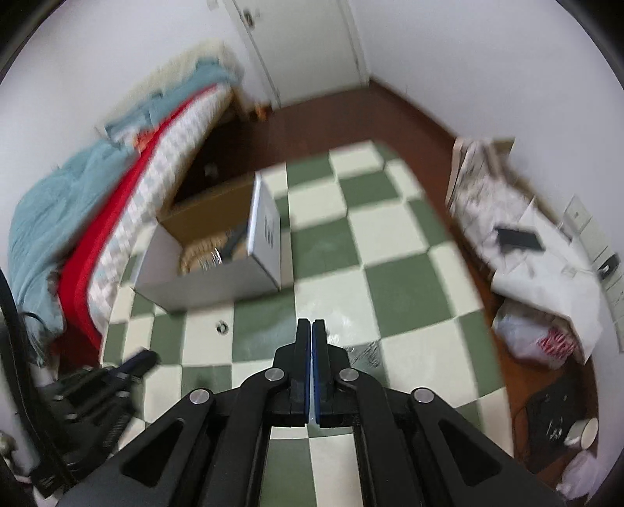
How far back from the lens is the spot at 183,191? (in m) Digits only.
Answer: 1.476
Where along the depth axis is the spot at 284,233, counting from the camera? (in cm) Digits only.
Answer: 31.2
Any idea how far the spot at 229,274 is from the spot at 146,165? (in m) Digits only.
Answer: 0.776
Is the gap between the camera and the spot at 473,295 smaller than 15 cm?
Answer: No.
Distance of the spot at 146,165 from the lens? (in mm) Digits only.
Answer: 672
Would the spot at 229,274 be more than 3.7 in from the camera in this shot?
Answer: Yes.
